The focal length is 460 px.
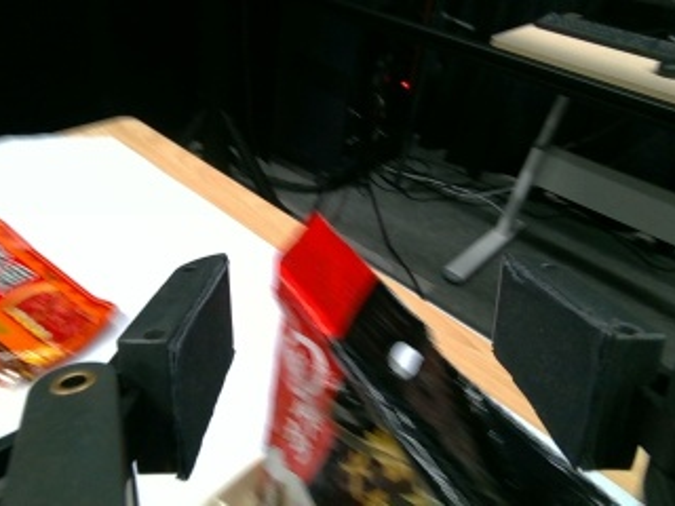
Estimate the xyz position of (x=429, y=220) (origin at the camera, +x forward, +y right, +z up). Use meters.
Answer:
(1.830, 0.362, 0.129)

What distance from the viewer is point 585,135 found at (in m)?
1.67

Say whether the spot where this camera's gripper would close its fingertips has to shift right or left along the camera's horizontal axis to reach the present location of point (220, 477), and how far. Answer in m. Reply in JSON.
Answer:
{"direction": "left", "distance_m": 0.085}

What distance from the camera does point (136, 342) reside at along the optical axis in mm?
65

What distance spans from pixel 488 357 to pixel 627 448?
0.39 meters

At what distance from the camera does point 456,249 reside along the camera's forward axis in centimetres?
170.2

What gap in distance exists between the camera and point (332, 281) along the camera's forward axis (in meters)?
0.17

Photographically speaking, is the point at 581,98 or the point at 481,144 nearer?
the point at 581,98

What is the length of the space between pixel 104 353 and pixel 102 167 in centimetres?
30.4

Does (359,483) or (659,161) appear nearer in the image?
(359,483)

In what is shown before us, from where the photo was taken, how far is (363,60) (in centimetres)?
162.4

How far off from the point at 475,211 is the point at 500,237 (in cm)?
23.5

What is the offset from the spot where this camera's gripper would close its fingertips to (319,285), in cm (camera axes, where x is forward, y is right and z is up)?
(5.7, -1.2, -0.6)

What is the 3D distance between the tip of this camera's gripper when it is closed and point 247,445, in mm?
264

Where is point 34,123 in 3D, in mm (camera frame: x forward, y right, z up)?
(1246, -844, 362)

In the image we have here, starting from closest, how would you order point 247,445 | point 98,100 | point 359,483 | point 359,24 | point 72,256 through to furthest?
point 359,483, point 247,445, point 72,256, point 359,24, point 98,100

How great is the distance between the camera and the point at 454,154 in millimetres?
2179

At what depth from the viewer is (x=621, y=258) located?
1.76 m

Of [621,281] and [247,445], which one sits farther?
[621,281]

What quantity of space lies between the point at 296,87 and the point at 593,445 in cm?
173.8

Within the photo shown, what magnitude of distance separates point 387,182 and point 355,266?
1.87 metres

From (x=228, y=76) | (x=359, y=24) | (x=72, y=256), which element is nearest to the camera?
(x=72, y=256)

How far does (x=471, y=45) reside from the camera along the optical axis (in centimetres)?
98.8

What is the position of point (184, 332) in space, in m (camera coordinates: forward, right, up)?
(0.070, -0.024, -0.012)

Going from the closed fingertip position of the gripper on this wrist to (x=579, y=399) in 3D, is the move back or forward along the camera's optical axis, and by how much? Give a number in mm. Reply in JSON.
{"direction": "back", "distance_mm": 38}

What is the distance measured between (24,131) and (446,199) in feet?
5.00

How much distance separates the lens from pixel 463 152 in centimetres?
215.2
